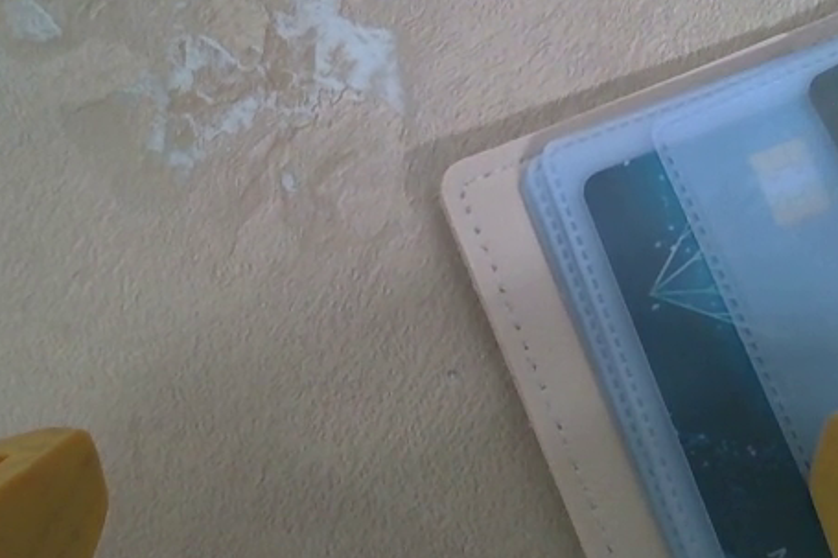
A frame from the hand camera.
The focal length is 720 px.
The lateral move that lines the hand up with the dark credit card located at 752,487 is 0.040 m right.
